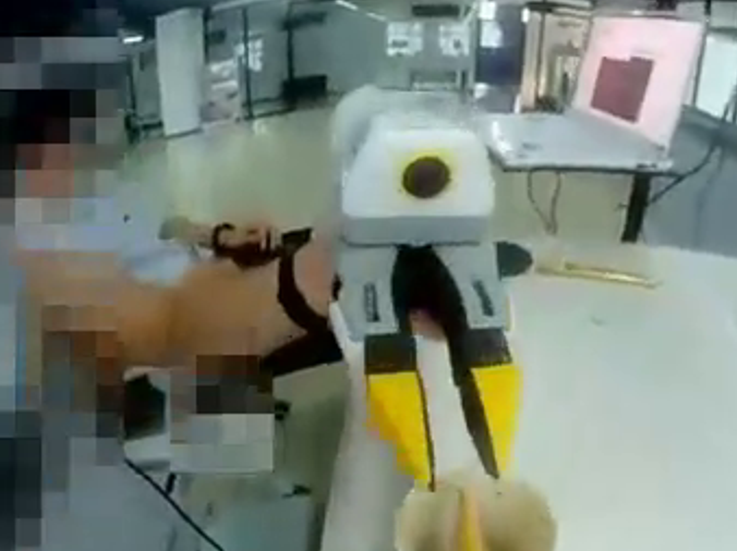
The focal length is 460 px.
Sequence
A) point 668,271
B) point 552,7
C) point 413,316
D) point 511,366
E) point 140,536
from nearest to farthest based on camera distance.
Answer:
point 511,366, point 413,316, point 140,536, point 668,271, point 552,7

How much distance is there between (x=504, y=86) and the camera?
4685 mm

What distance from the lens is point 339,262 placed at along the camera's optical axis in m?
0.236

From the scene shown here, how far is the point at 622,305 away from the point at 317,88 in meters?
5.184

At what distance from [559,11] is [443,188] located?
17.047 feet

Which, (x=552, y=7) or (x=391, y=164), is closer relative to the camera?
(x=391, y=164)

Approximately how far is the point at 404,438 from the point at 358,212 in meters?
0.109

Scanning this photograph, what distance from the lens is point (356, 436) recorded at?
0.329 metres

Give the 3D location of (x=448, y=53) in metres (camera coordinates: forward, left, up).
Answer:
(4.659, -0.725, 2.505)

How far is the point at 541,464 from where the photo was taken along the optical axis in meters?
0.285

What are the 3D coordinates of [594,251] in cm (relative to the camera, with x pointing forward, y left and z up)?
(57.8, -30.3, 4.2)

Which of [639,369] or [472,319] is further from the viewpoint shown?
[639,369]

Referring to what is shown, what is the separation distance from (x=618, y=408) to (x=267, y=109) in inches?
219.58

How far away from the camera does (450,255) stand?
231 mm

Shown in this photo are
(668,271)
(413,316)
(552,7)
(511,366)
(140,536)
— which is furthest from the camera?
(552,7)

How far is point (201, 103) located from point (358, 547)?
5.975m

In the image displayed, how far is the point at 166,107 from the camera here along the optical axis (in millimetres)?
5217

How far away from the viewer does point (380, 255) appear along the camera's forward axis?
0.233 metres

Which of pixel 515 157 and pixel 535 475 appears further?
pixel 515 157

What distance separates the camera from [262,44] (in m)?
4.893

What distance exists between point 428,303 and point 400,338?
0.057 m

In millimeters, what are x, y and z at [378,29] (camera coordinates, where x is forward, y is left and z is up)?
(4661, 44, 2781)

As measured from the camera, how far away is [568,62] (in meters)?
4.326
